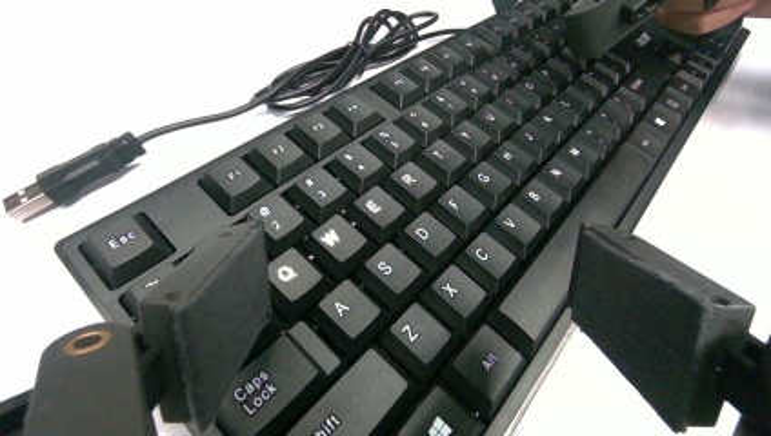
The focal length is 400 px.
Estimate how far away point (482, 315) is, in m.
0.125
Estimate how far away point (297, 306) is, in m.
0.113
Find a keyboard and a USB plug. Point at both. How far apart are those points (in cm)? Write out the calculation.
Keyboard: at (424, 188), depth ≈ 14.5 cm
USB plug: at (60, 184), depth ≈ 13.6 cm
Difference in the image plane ≈ 12.7 cm
Depth difference = 14.5 - 13.6 = 0.9 cm
Distance = sqrt(difference in the image plane^2 + depth difference^2) = sqrt(12.7^2 + 0.9^2) = 12.7 cm
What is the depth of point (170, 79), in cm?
19.0
